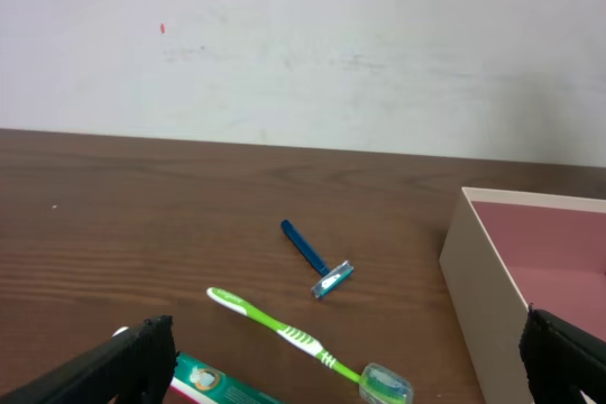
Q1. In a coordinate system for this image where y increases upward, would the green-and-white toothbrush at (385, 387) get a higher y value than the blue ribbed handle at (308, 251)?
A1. No.

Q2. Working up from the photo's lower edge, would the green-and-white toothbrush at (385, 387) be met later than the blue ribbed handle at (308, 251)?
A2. No.

